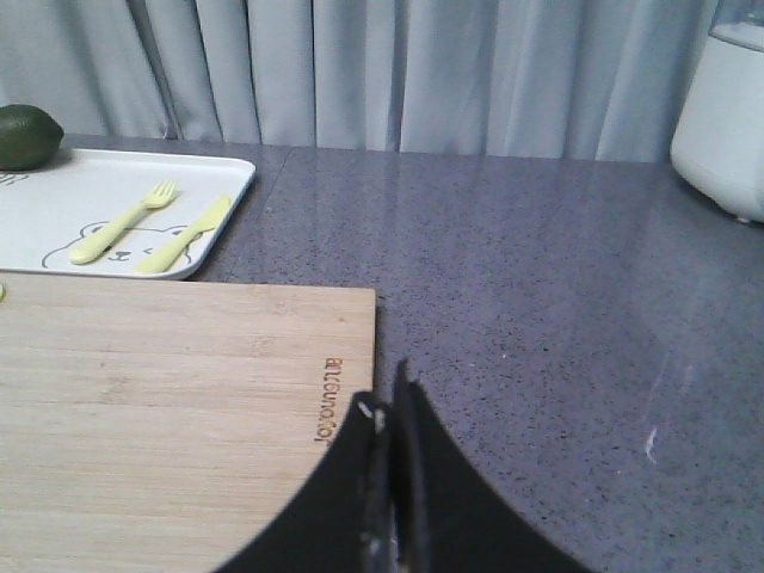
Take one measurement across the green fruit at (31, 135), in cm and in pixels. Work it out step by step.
Actual span ≈ 6.5 cm
Edge pixels: (31, 105), (31, 168)
Span in pixels = 168 − 105 = 63 px
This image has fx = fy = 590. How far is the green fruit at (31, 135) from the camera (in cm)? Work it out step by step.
Distance = focal length × actual span ÷ span in pixels = 590 × 6.5 ÷ 63 = 60.9 cm
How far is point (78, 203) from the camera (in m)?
0.571
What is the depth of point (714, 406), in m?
0.363
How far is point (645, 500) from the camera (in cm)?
30.0
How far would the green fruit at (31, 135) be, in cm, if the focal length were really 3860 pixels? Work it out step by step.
Distance = focal length × actual span ÷ span in pixels = 3860 × 6.5 ÷ 63 = 398.3 cm
